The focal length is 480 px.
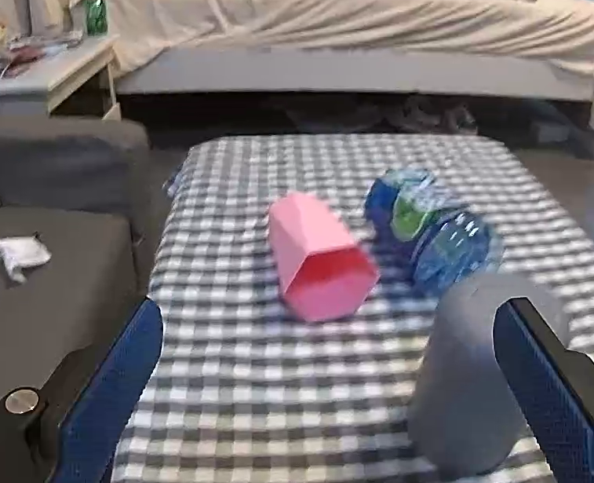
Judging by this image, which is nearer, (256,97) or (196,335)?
(196,335)

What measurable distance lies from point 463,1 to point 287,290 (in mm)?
1386

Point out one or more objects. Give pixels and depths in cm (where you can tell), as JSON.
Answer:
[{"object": "blue water bottle", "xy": [428, 228]}, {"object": "bed", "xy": [345, 12], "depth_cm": 137.2}, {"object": "pink cup", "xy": [319, 268], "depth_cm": 32.1}]

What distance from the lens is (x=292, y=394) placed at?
0.293 meters

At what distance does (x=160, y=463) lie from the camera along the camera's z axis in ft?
0.814

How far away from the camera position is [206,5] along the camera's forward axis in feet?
4.471

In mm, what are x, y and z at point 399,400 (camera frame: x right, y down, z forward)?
(62, 101, 288)

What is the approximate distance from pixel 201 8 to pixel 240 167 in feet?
3.541

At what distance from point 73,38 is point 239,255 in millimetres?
1128

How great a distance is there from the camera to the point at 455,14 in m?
1.355

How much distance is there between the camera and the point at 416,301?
1.185 ft

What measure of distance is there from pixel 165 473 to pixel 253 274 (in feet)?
0.595

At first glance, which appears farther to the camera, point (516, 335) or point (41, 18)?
point (41, 18)

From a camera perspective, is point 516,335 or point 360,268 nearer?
point 516,335

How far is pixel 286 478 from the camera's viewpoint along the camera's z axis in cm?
24.5

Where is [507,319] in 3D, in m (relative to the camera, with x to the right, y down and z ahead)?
(0.049, 0.020, 0.107)

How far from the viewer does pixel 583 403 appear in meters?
0.071

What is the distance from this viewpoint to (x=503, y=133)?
5.911ft
